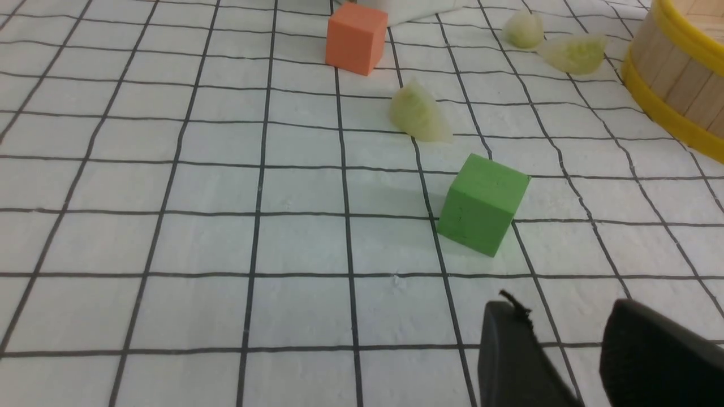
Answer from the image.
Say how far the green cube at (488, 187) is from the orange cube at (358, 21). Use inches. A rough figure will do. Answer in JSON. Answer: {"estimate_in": 7}
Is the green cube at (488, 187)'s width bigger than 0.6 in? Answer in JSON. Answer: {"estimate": true}
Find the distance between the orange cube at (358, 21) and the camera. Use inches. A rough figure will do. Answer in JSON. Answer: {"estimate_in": 14}
